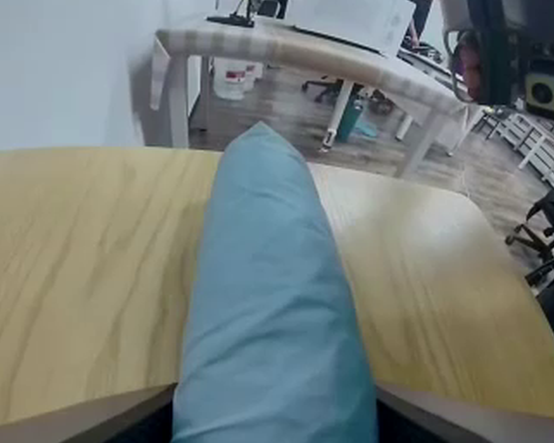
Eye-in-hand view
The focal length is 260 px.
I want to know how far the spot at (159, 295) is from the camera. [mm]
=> 130 millimetres
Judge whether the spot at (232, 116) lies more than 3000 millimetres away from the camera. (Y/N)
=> N
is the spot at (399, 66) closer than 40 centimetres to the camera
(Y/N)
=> N
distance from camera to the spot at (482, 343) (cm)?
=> 14.4 centimetres
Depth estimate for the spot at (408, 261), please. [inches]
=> 7.4 inches
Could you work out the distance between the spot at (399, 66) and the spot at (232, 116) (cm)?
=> 148.9 centimetres
